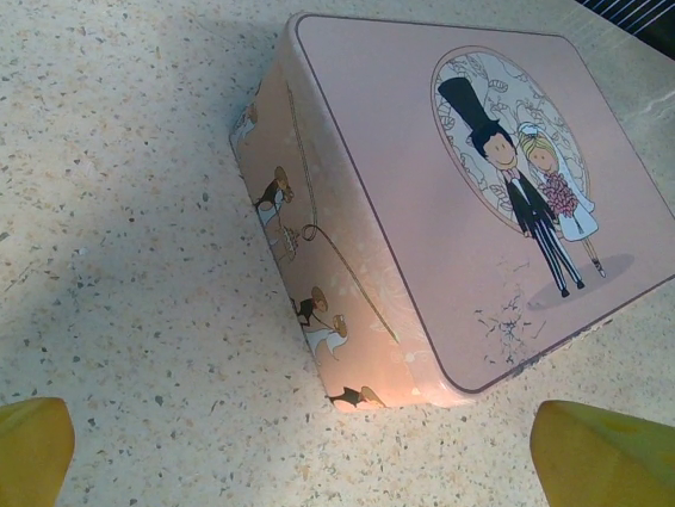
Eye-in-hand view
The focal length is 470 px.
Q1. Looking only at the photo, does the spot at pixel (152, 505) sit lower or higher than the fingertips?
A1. lower

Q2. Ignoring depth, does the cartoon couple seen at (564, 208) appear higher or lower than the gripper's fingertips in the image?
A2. higher

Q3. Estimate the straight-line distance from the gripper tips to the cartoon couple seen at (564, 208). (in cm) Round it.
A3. ~22 cm

